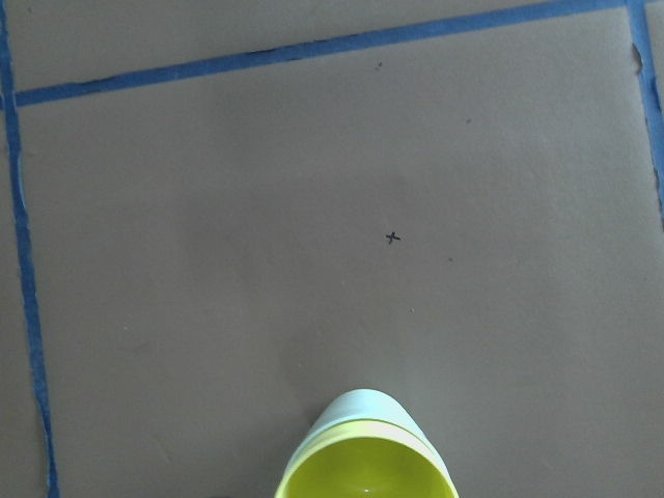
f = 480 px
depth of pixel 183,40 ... 30.8 cm
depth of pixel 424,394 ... 29.3 cm
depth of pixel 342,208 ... 29.9 cm
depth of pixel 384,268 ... 29.7 cm
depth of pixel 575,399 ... 28.8 cm
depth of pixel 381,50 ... 30.0 cm
